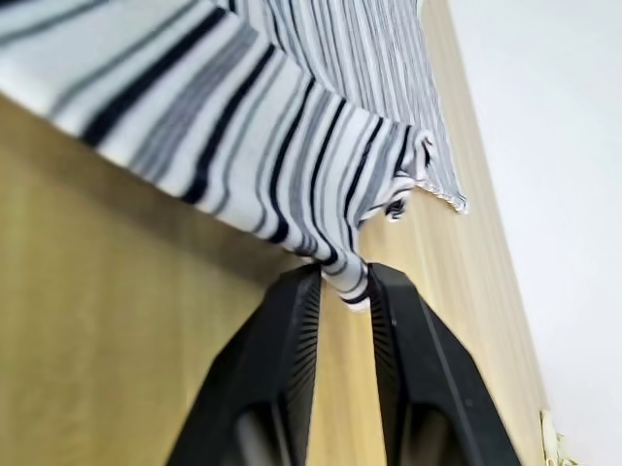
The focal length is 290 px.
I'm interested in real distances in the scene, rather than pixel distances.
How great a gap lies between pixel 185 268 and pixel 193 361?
28 millimetres

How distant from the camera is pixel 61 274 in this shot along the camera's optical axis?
0.07 metres

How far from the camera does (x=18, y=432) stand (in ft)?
0.20

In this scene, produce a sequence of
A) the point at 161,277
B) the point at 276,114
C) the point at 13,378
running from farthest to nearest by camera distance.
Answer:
the point at 276,114 > the point at 161,277 > the point at 13,378

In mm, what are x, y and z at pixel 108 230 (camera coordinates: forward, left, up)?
(81, 57, 5)

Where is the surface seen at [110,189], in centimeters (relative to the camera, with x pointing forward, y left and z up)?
(8.3, 5.8, 1.7)

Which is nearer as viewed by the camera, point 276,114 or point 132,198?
point 132,198

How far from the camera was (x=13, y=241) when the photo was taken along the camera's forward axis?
0.07 m

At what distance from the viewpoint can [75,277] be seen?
7.4cm

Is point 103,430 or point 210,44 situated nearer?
point 103,430

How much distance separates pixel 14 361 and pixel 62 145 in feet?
0.17

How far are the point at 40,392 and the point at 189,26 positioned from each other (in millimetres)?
116

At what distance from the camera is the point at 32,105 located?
0.07 metres

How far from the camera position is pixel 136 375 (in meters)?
0.08

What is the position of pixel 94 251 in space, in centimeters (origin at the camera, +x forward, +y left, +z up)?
(7.8, 5.8, -0.1)

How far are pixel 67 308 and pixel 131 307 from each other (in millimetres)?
13

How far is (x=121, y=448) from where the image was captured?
7.3 cm

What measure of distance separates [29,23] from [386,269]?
110 mm

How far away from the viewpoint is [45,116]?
0.07 meters

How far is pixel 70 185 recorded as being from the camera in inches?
3.04

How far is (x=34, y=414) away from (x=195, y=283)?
0.149 feet

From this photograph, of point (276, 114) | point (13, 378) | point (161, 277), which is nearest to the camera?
point (13, 378)

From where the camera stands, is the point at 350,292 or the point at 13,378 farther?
the point at 350,292
